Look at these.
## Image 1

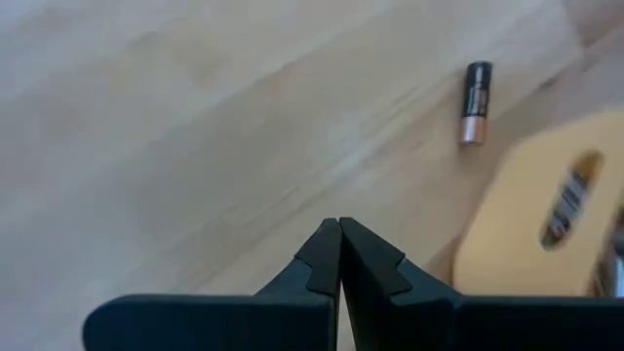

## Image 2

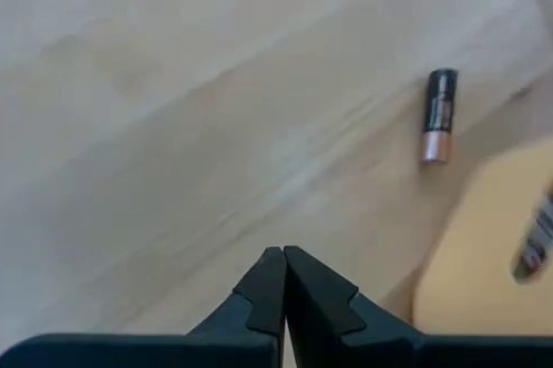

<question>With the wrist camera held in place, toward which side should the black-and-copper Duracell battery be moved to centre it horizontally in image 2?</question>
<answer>left</answer>
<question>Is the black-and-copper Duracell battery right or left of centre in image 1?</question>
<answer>right</answer>
